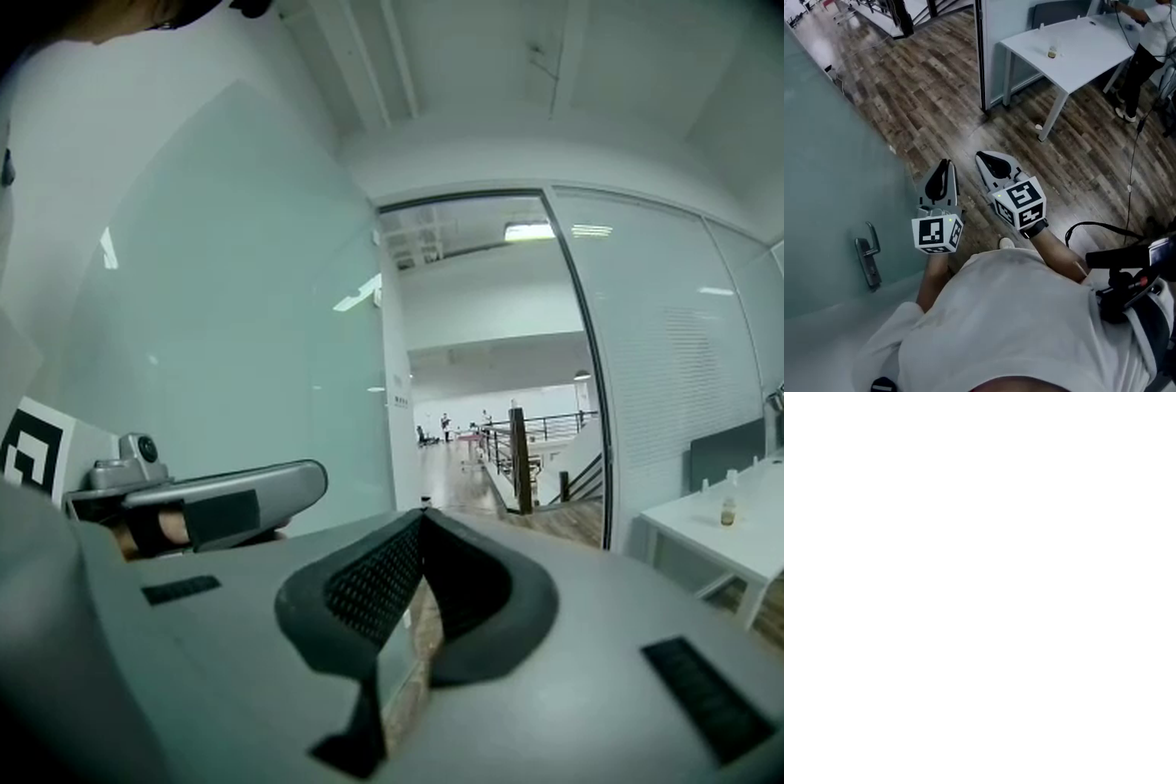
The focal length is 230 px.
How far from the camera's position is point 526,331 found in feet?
7.599

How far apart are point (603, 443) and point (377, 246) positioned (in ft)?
4.550

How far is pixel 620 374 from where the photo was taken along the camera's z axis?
64.6cm

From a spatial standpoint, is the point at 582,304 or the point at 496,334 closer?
the point at 582,304

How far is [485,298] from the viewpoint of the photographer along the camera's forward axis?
2.495 m

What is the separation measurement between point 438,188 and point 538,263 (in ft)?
6.897

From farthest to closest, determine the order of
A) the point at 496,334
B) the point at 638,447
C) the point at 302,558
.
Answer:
the point at 496,334, the point at 638,447, the point at 302,558

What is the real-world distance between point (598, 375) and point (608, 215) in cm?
91.7

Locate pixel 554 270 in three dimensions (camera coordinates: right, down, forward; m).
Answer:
(1.921, -1.521, 2.214)

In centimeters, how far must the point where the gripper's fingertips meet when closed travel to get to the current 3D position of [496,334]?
270.8

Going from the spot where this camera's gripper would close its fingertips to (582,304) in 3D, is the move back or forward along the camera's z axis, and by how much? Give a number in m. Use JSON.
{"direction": "forward", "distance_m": 0.618}

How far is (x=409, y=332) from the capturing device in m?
2.761

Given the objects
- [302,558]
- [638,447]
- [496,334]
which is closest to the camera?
[302,558]

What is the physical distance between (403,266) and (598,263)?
248.1 cm

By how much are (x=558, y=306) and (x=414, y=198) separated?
2.180 metres

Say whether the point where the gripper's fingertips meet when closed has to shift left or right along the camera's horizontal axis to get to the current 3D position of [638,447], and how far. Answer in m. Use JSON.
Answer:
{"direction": "right", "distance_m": 0.955}

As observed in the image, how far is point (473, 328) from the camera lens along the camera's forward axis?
252.2cm

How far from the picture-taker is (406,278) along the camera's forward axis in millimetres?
2825

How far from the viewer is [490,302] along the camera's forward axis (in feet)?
8.099

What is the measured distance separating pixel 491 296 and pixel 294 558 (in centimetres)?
294.1

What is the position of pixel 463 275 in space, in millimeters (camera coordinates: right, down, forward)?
(847, -1464, 2594)

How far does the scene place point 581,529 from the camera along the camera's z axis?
1455 millimetres

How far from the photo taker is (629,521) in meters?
0.549

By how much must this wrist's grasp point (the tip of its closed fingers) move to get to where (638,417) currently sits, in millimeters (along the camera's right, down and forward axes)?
(959, 45, 500)

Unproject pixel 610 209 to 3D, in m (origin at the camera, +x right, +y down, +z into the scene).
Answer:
(1.101, -0.994, 0.698)

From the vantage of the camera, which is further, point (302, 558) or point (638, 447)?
point (638, 447)
